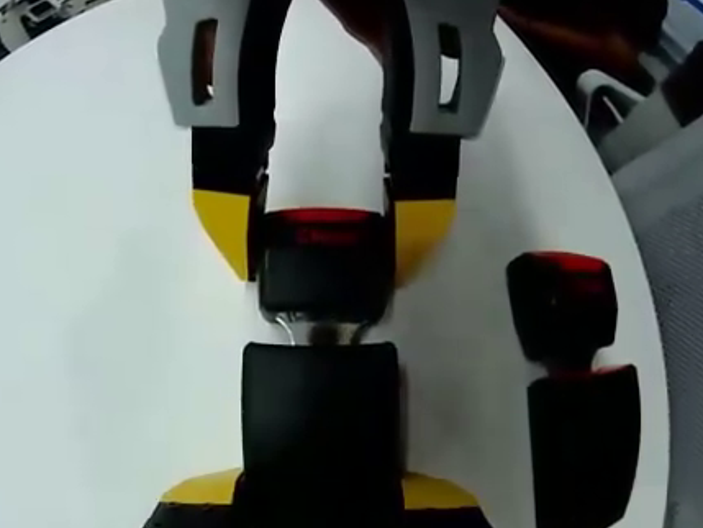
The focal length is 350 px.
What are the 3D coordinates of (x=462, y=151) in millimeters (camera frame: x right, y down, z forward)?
(67, -68, 192)

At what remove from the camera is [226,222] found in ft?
0.37

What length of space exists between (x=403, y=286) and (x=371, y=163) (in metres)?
0.07

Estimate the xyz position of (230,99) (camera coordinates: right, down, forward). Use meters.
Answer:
(-0.033, -0.049, 0.088)

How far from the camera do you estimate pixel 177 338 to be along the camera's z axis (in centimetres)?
13.3

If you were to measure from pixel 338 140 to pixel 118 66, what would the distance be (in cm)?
24.9

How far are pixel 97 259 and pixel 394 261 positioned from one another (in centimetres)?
15.0

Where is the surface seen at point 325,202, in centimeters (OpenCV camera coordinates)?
(-1.2, -3.0, 16.8)

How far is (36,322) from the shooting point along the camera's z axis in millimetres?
129

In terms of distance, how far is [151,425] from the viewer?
0.379 ft

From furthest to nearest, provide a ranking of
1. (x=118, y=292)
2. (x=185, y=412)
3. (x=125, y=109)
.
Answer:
(x=125, y=109), (x=118, y=292), (x=185, y=412)

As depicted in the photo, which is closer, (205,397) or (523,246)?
(205,397)

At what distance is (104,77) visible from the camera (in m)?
0.23

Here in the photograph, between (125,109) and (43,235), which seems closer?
(43,235)

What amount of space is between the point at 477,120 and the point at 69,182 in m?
0.24

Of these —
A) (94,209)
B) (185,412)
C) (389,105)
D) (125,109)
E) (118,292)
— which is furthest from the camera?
(125,109)

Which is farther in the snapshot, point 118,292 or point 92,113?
point 92,113

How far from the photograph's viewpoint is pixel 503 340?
5.63 inches

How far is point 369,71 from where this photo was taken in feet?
0.74

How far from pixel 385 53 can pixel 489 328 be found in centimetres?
11.8

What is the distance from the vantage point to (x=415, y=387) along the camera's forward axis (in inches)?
5.18

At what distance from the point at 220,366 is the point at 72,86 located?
1.093ft

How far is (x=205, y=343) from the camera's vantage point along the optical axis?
134 millimetres
